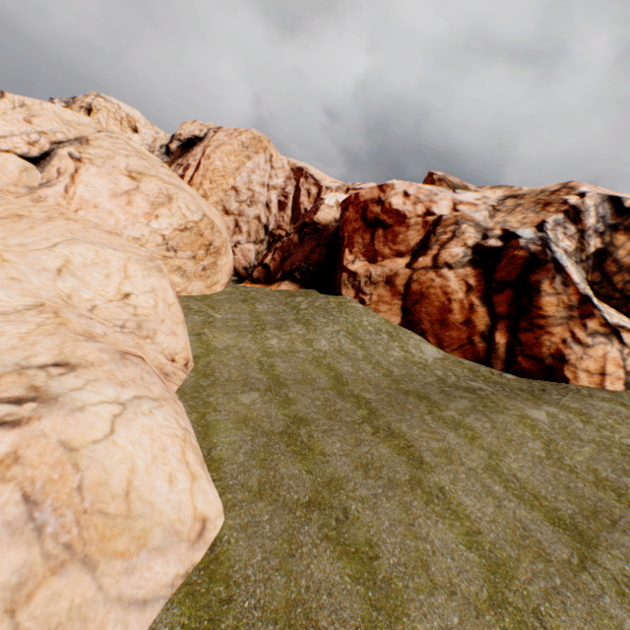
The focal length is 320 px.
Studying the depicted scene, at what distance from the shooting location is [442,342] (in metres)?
22.2

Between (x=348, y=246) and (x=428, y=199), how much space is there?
24.8 ft

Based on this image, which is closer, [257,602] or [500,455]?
[257,602]

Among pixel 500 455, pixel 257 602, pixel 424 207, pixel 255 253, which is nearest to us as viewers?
pixel 257 602

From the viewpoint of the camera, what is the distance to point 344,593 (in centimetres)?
616

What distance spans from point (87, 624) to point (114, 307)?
9.60 meters

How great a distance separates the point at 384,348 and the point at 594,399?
427 inches

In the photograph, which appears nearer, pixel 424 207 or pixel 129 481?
pixel 129 481

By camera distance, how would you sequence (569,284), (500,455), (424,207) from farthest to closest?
(424,207) → (569,284) → (500,455)

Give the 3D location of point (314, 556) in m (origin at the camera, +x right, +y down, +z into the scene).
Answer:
(-0.01, 5.20, 6.78)

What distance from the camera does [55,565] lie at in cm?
489

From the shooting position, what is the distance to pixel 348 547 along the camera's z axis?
7082mm

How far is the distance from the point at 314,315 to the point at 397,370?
24.8 ft

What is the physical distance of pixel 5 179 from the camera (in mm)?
20906

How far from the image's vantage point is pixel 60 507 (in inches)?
211

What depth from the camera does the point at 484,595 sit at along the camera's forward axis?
6668mm

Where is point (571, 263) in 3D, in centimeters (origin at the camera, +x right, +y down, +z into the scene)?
(1580, -318, 1941)

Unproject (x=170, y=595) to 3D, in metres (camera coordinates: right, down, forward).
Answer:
(-2.62, 5.09, 5.73)

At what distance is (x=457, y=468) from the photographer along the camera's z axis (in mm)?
10250

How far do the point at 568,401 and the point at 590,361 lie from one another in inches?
182

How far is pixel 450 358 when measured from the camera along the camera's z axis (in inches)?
829

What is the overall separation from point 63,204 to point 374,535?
26.3 meters
